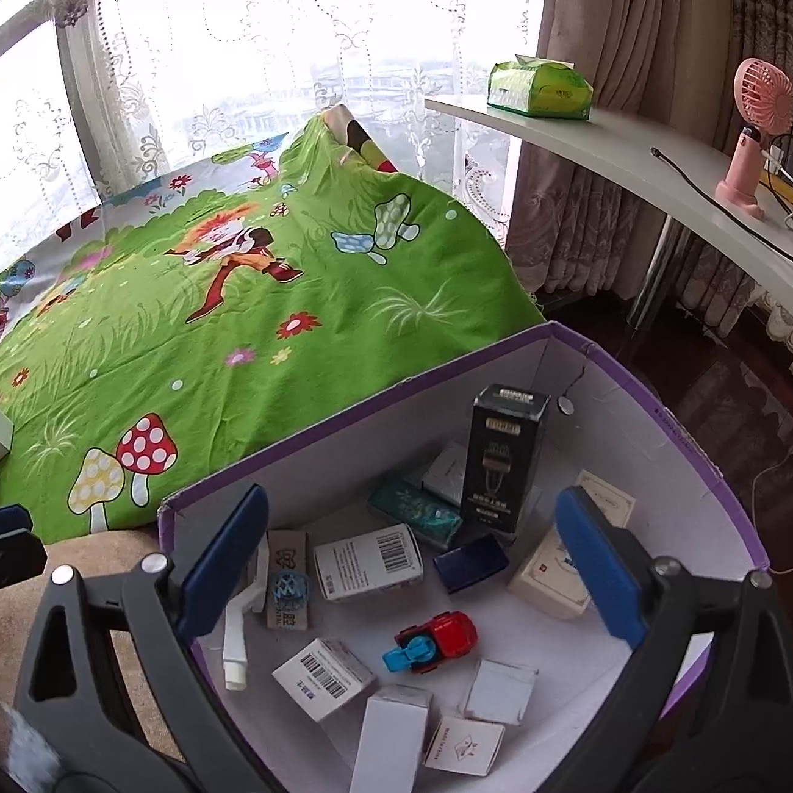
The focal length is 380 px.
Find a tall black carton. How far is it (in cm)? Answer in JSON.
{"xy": [505, 452], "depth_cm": 20.9}
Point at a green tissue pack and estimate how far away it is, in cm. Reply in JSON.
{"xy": [539, 86], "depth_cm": 36.2}
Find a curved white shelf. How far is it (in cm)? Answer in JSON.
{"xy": [652, 165], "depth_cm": 30.2}
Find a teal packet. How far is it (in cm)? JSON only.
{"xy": [414, 507], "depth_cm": 26.4}
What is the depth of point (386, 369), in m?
0.243
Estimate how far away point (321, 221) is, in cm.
36.0
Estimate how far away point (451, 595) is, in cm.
24.4
